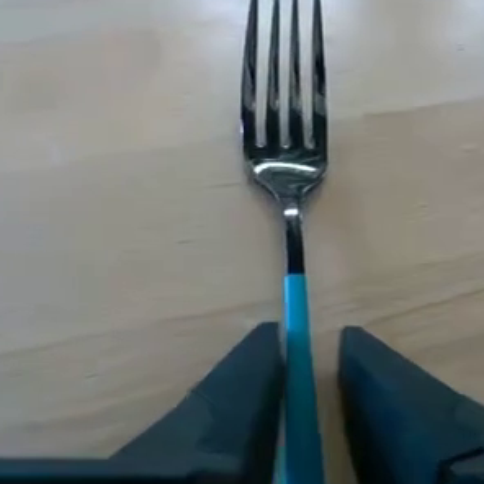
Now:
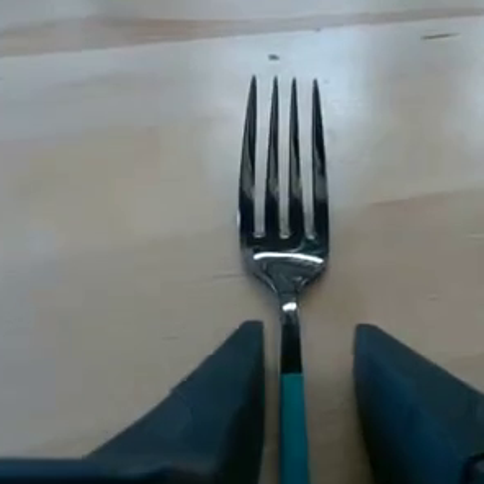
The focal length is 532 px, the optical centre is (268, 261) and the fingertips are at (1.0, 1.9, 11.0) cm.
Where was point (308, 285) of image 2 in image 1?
[309, 192]
